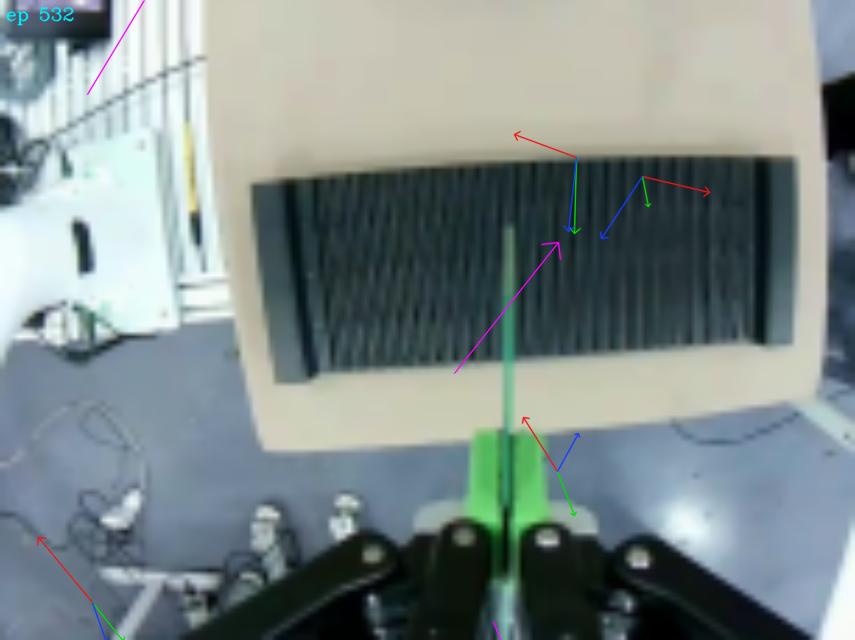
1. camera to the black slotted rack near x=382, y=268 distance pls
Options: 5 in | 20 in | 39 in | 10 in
20 in
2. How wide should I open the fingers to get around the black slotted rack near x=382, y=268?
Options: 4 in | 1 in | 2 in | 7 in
7 in
